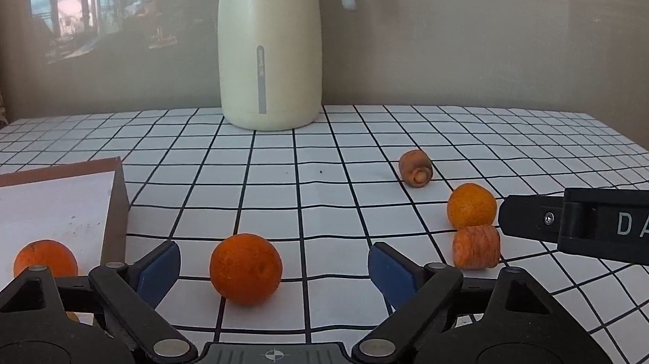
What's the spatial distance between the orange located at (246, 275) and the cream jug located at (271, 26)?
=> 29.3cm
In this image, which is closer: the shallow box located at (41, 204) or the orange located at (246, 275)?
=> The orange
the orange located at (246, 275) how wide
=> 3.9cm
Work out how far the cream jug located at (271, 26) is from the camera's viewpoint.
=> 37.6cm
